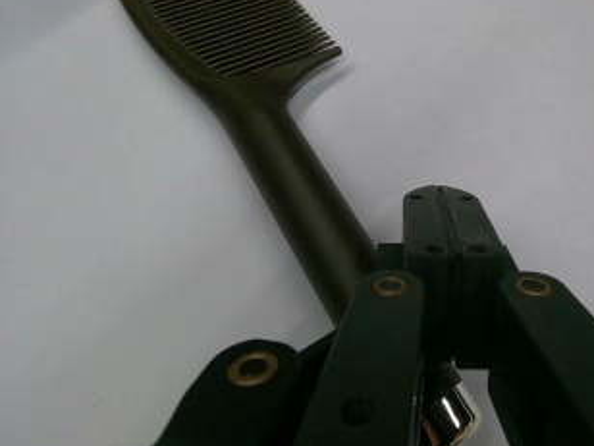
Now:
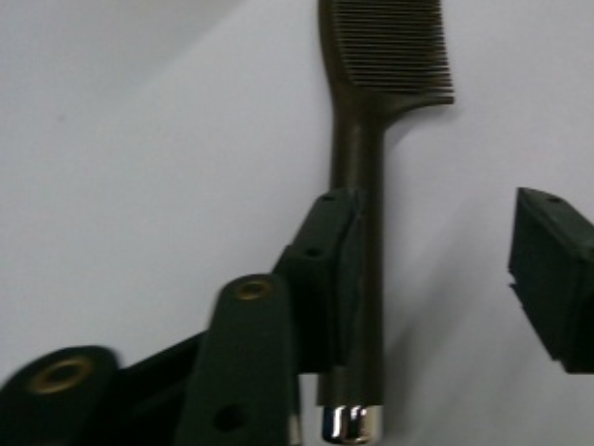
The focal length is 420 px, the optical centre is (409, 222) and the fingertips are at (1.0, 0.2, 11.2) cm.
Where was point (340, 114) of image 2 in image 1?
[226, 110]
